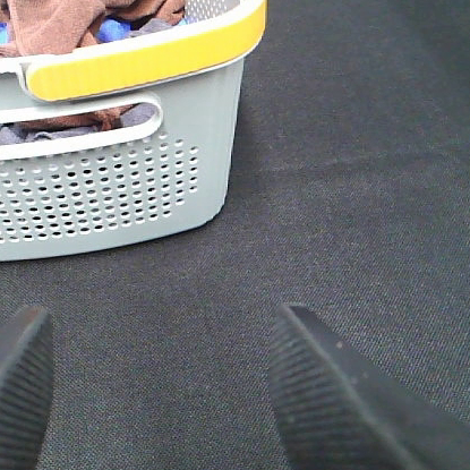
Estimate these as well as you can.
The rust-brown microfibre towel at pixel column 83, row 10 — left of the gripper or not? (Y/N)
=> Y.
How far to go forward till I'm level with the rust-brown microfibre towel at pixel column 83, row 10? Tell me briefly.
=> 14.1 in.
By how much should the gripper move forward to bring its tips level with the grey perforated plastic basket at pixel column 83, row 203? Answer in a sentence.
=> I'd say 10.0 in.
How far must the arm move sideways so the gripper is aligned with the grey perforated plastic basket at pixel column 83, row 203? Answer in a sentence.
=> That's 1.9 in left.
